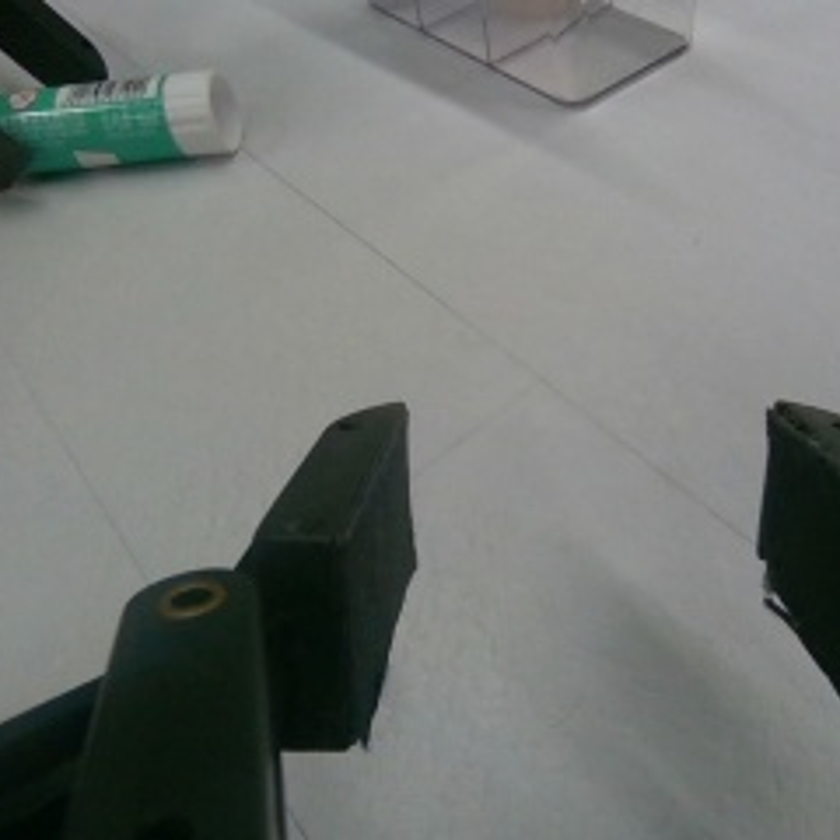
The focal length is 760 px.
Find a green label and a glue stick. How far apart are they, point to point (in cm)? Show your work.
Green label: pixel (85, 127), depth ≈ 23.5 cm
Glue stick: pixel (159, 117), depth ≈ 23.3 cm
Offset across the image ≈ 2.4 cm
Depth offset = 23.5 − 23.3 = 0.2 cm
Straight-line distance = √(offset across the image² + depth offset²) = √(2.4² + 0.2²) = 2.4 cm
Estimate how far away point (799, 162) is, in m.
0.22
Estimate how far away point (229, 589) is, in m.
0.07
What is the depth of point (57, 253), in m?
0.23
